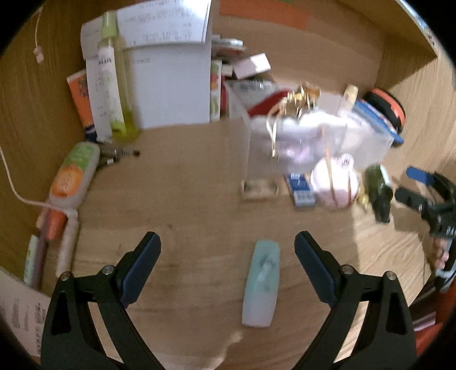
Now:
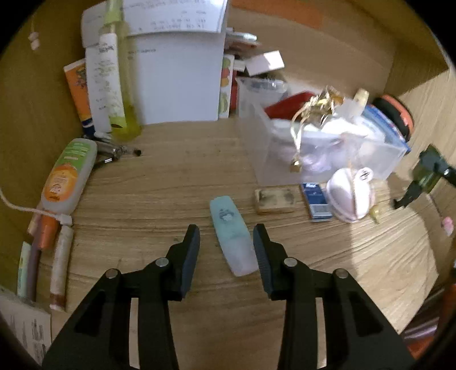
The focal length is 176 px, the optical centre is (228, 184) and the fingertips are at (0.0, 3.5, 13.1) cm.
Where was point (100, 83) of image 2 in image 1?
[100, 92]
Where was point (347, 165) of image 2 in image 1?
[326, 155]
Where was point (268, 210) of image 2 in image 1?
[252, 198]
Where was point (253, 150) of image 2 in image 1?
[239, 147]
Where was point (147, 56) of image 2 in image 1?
[142, 66]
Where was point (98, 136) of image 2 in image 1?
[100, 140]
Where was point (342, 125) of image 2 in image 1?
[320, 118]
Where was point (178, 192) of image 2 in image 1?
[172, 186]
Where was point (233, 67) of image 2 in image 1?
[221, 72]
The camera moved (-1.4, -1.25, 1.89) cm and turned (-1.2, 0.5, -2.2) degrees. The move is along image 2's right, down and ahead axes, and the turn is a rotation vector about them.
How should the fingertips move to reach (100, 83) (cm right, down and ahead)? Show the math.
Same point in image 1: (100, 92)
Lens distortion: too large to triangulate
Depth by eye ~ 17.3 cm
Right of the camera ~ -18.7 cm
Down from the camera ~ -14.8 cm
From the fingertips = (right, down, depth) - fingertips = (-18.7, -14.8, 17.3) - (0.0, 3.5, 13.1) = (-18.7, -18.3, 4.2) cm
Between the fingers? no
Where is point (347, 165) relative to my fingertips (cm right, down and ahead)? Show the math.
Same point in image 1: (326, 155)
Lens distortion: too large to triangulate
Depth by eye ~ 18.1 cm
Right of the camera ~ 14.7 cm
Down from the camera ~ -2.3 cm
From the fingertips = (right, down, depth) - fingertips = (14.7, -2.3, 18.1) - (0.0, 3.5, 13.1) = (14.7, -5.8, 5.0) cm
Between the fingers? no
